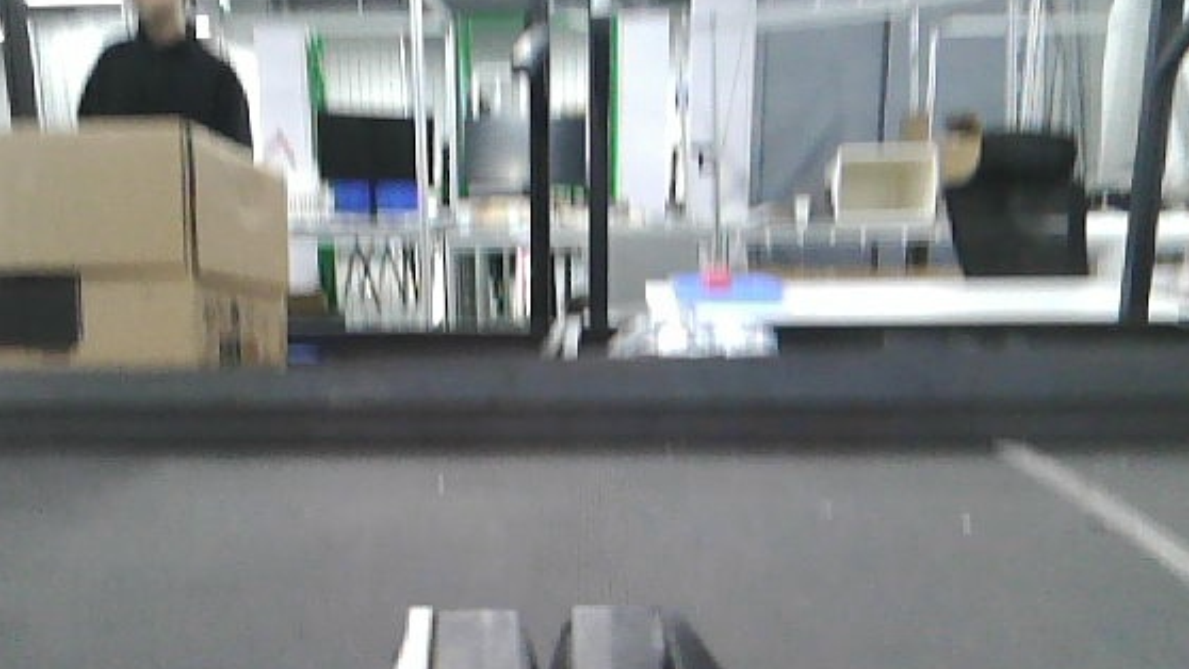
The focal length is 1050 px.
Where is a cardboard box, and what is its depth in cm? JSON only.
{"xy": [109, 243], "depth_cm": 95.1}
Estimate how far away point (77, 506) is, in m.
0.80
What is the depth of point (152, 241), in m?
0.95
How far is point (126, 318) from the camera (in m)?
0.96
